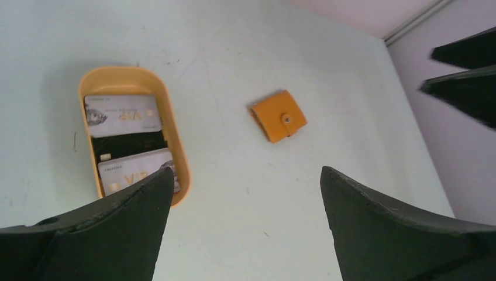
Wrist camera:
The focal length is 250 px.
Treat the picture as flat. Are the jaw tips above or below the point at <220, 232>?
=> above
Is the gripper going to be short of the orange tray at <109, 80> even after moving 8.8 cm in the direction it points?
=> yes
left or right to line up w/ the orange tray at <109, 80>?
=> left
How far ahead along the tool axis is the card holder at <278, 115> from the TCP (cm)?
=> 24.5 cm
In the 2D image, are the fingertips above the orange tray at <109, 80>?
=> no
